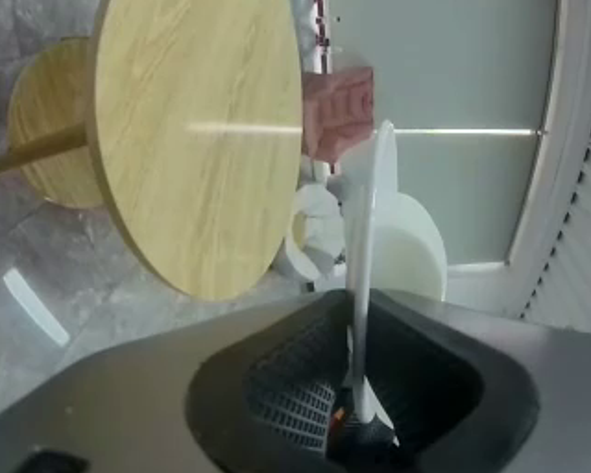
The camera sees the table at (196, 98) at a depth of 0.9 feet.
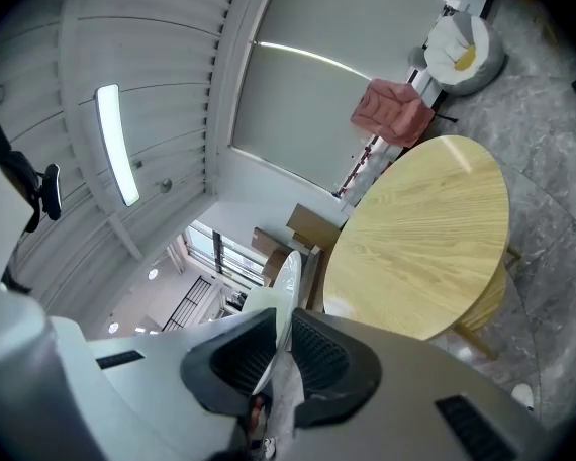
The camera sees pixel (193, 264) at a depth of 22.1 feet.
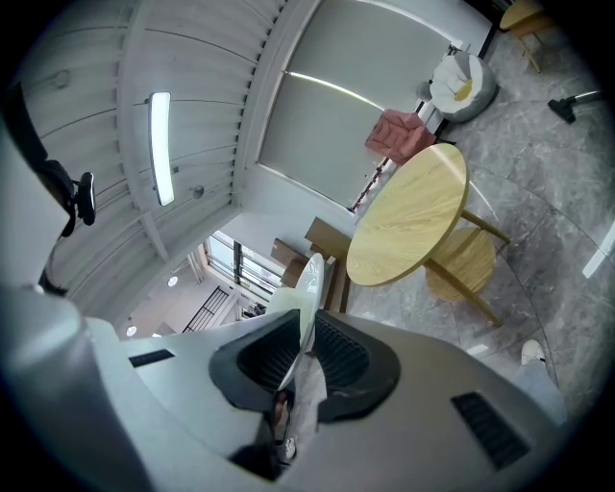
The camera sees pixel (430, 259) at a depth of 1.3 feet.
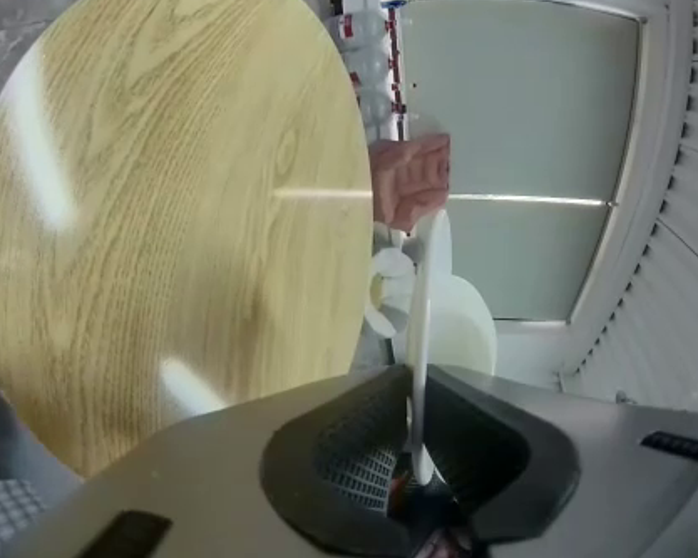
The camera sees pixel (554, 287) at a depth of 7.4 feet.
